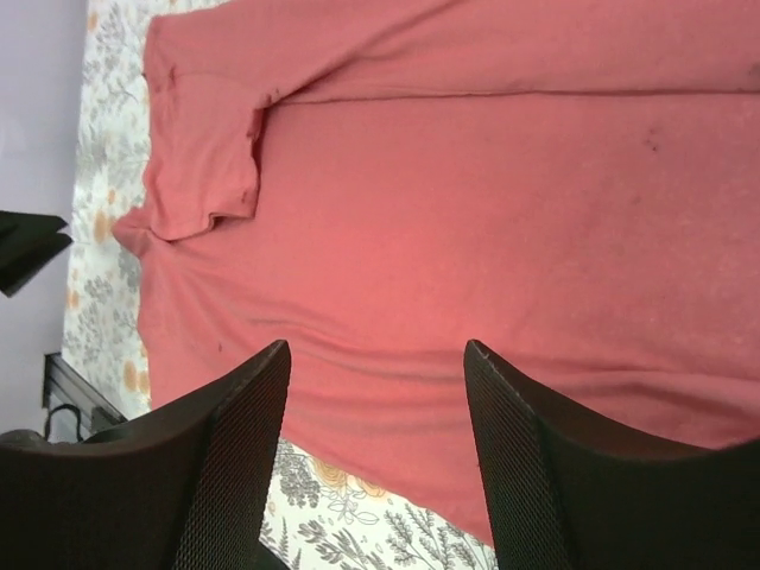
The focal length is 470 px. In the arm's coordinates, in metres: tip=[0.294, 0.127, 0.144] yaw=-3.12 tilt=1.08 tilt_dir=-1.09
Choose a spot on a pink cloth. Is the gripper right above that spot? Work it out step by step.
Pink cloth: at (563, 219)
Going straight down, the gripper lands at: (535, 334)
Offset right in the picture ≈ 0.016 m
Offset up in the picture ≈ 0.060 m
Picture right, in the arm's axes = (cos(yaw), sin(yaw)) = (cos(-3.12), sin(-3.12)) = (-1.000, -0.022)
Picture up, in the arm's axes = (-sin(yaw), cos(yaw)) = (0.022, -1.000)
Move = offset right · picture right + offset up · picture up = 0.016 · (-1.000, -0.022) + 0.060 · (0.022, -1.000) = (-0.015, -0.060) m
Goal = tip + move = (0.294, 0.127) + (-0.015, -0.060) = (0.279, 0.067) m
Distance to move = √((-0.015)² + (-0.060)²) = 0.062 m
Lined up (within 0.02 m)? 0.062 ≥ 0.02, so no
